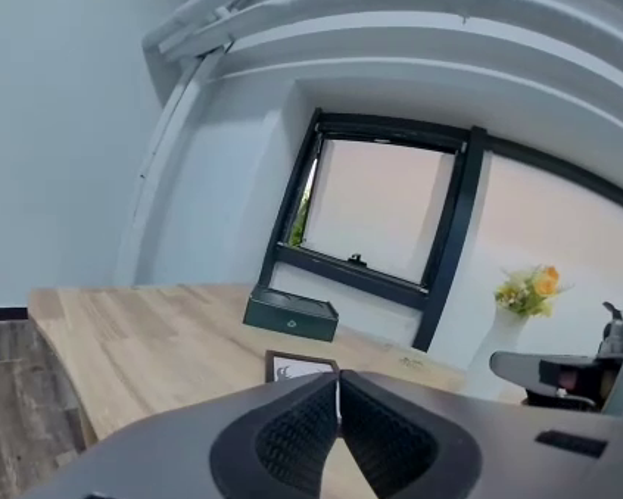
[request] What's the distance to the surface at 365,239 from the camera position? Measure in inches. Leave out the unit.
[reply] 49.4
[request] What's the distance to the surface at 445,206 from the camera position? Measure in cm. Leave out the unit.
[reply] 91.0
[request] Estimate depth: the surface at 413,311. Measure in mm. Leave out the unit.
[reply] 962
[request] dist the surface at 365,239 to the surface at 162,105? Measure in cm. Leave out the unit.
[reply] 173.8
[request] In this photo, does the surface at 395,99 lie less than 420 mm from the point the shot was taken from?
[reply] No
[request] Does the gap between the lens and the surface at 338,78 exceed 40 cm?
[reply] Yes
